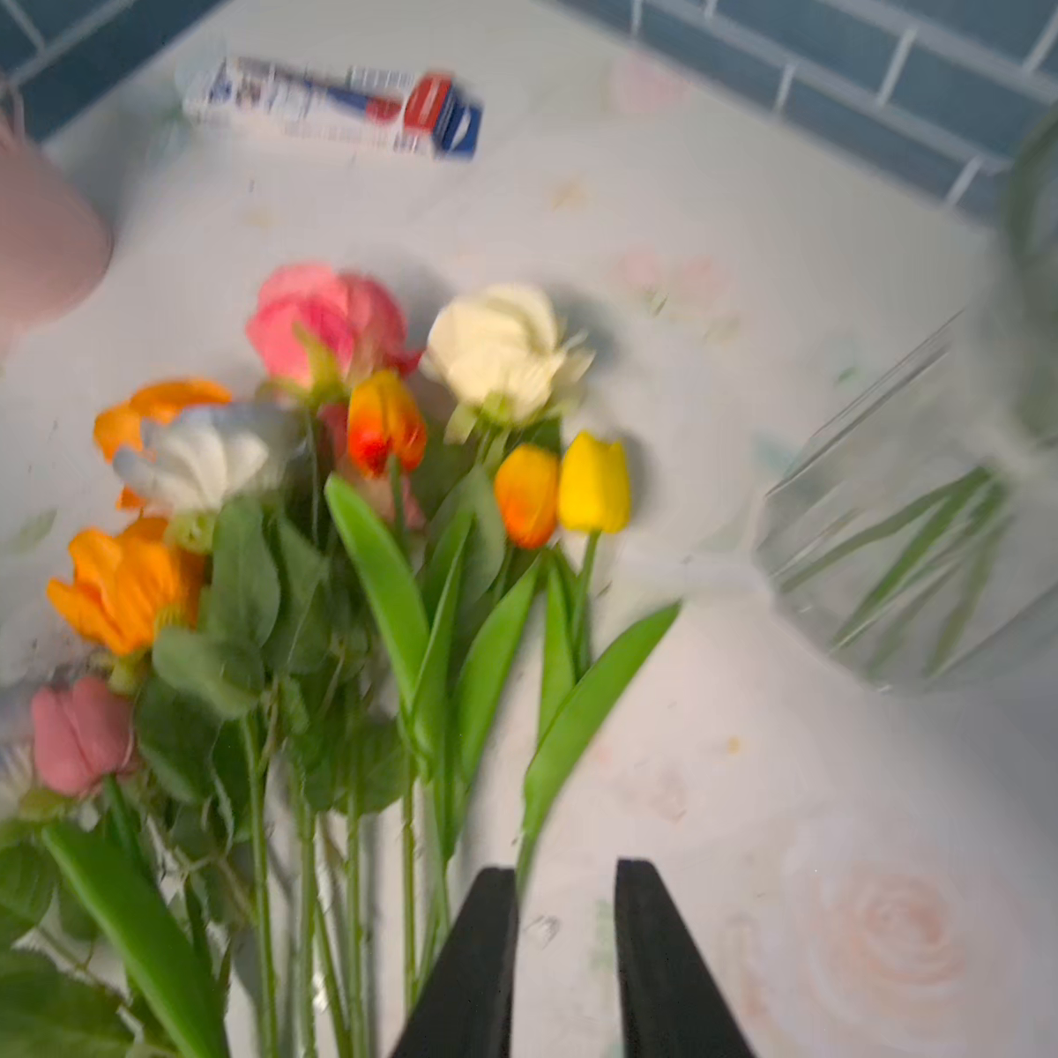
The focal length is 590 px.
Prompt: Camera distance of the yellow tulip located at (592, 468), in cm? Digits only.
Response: 25.5

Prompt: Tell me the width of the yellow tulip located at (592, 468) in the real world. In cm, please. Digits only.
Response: 3.0

